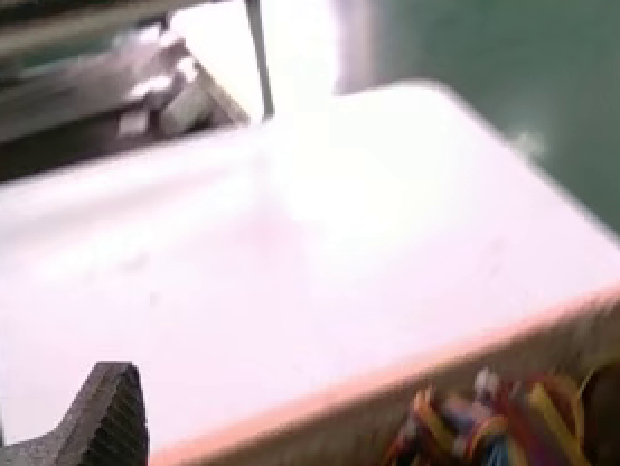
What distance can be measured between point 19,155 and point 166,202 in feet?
2.469

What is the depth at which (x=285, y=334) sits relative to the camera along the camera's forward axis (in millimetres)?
834

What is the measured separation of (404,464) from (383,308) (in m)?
0.463

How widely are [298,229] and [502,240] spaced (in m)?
0.198

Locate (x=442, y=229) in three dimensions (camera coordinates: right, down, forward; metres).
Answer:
(0.127, -0.002, 0.934)

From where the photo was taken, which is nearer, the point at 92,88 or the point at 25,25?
the point at 25,25

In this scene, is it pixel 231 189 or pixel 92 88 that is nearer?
pixel 231 189

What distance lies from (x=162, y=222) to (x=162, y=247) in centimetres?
4.2

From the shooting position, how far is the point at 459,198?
974 millimetres

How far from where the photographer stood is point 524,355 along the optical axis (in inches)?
16.19

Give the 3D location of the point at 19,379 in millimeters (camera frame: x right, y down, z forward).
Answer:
(-242, 124, 831)

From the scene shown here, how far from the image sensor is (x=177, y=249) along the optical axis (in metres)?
0.958

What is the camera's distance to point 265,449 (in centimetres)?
37.8

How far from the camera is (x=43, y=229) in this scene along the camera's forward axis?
101.4 centimetres

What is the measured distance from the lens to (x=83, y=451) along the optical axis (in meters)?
0.121

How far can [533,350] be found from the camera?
1.353ft

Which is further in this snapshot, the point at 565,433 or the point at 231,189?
the point at 231,189
